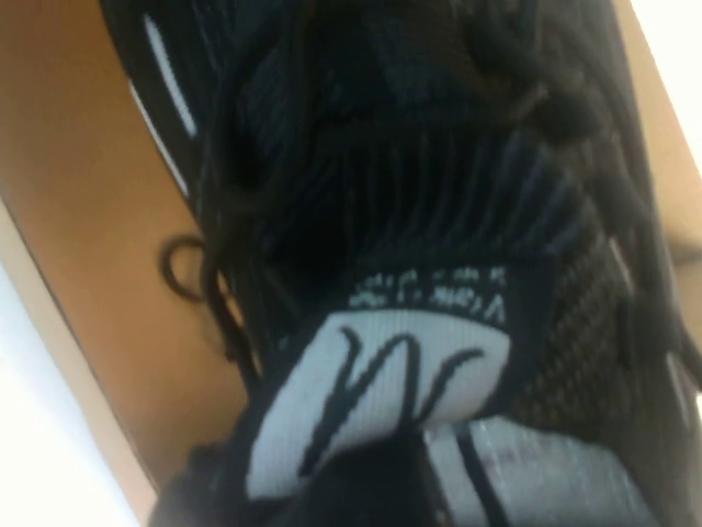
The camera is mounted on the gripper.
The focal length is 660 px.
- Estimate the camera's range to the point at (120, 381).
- around 29.9cm
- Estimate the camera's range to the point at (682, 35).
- around 52.9cm
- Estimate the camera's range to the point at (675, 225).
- around 47.6cm
